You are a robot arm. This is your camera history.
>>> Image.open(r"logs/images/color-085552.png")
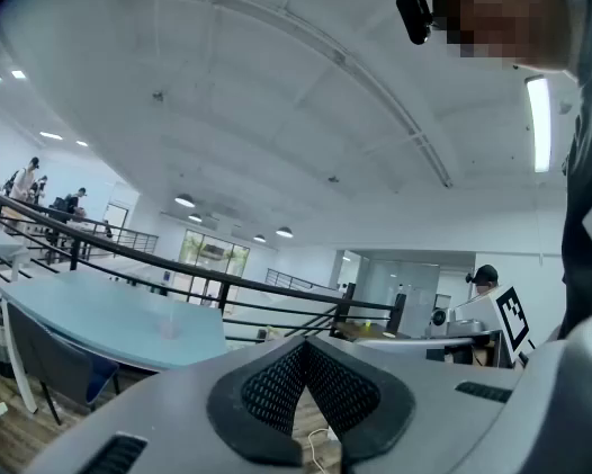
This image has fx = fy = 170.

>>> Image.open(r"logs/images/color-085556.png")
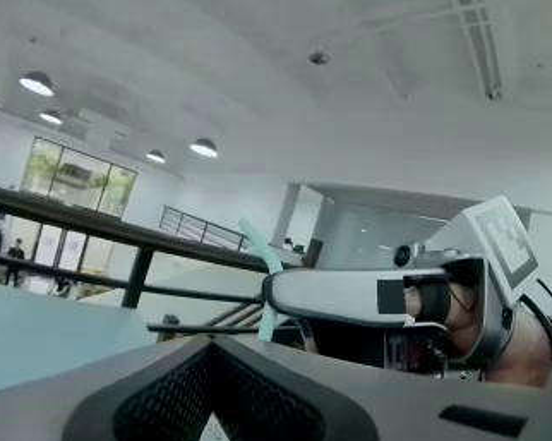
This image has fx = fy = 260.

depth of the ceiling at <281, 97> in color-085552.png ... 2.26m.
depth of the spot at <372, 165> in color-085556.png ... 3.66m.
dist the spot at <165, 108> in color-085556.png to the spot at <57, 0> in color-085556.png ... 3.10m.
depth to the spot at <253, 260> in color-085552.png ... 7.04m.
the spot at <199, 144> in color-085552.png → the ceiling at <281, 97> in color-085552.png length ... 2.80m.
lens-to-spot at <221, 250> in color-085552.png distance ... 6.95m.
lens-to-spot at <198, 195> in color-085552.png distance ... 6.41m.
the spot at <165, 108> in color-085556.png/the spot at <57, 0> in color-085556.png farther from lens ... The spot at <165, 108> in color-085556.png.
